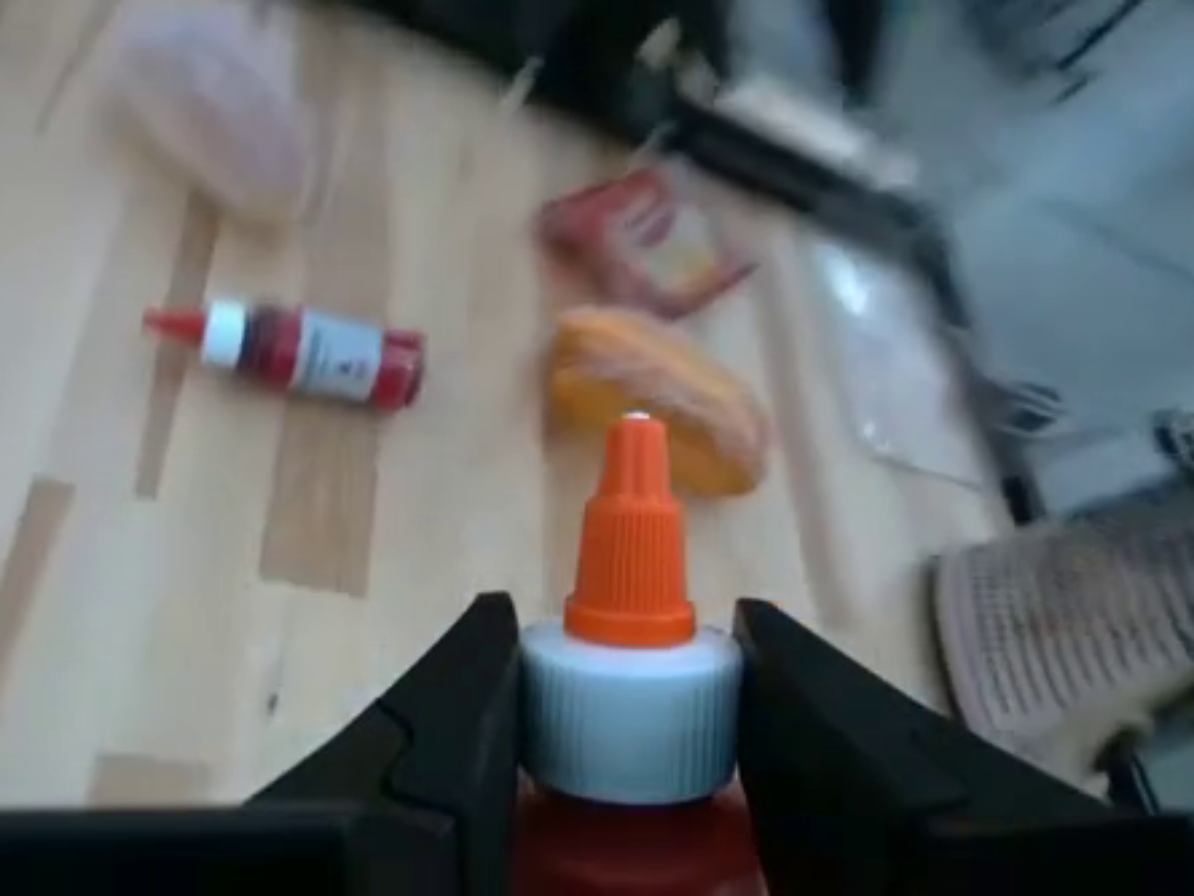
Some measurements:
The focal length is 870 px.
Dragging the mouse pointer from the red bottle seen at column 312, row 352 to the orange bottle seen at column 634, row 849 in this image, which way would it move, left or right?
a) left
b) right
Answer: b)
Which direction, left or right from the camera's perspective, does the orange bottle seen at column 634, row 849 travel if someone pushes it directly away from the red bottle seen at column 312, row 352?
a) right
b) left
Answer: a)
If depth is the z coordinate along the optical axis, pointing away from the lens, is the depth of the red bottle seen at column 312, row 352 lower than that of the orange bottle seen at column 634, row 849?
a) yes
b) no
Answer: b)
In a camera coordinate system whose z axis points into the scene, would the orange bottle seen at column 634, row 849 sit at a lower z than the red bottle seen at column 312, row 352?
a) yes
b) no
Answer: a)
